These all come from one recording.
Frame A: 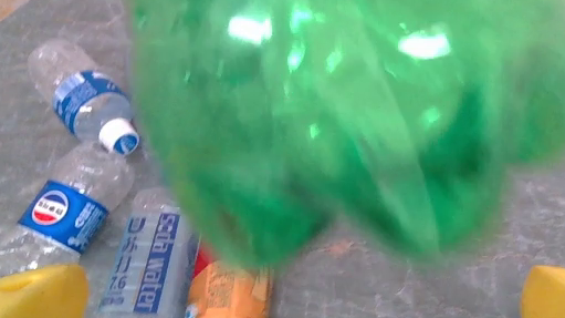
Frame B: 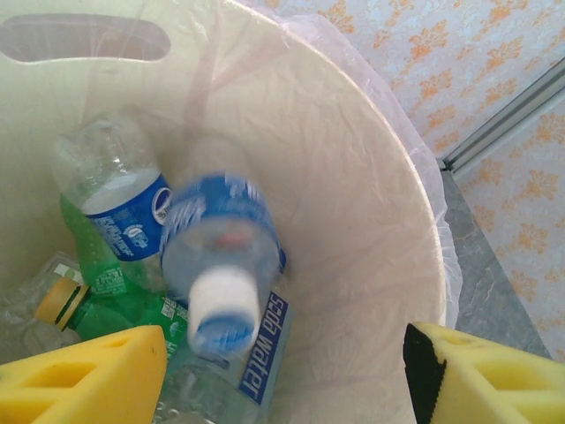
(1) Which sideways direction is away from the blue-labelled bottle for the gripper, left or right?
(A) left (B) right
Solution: B
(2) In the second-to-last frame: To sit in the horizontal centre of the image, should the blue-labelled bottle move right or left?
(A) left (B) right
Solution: B
